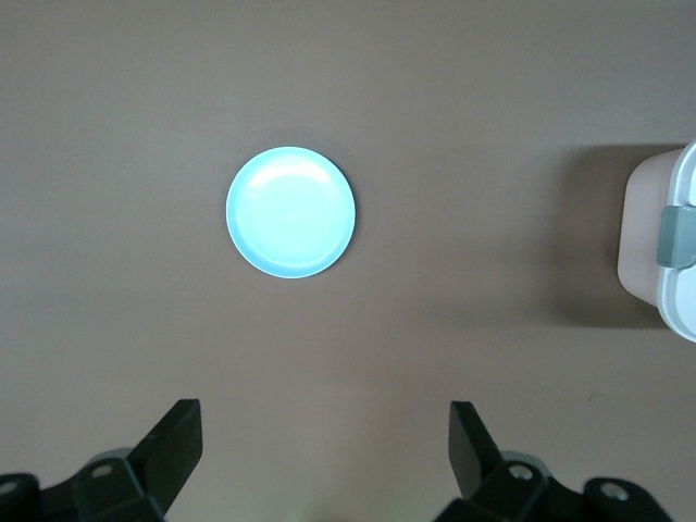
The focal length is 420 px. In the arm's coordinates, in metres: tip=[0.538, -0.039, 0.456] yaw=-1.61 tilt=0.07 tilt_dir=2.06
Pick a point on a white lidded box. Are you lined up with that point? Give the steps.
White lidded box: at (666, 250)
Spot straight below the gripper: (365, 268)
Gap right in the picture: about 0.325 m
Gap up in the picture: about 0.036 m
Picture right, in the arm's axes = (cos(yaw), sin(yaw)) = (cos(-1.61), sin(-1.61)) = (-0.039, -0.999)
Picture up, in the arm's axes = (-sin(yaw), cos(yaw)) = (0.999, -0.039)
Move = gap right * picture right + gap up * picture up = 0.325 * (-0.039, -0.999) + 0.036 * (0.999, -0.039) = (0.023, -0.326) m
New position = tip + move = (0.538, -0.039) + (0.023, -0.326) = (0.561, -0.365) m
Length of the move = sqrt(0.023^2 + (-0.326)^2) = 0.327 m
Lined up (within 0.02 m)? 0.327 >= 0.02, so no
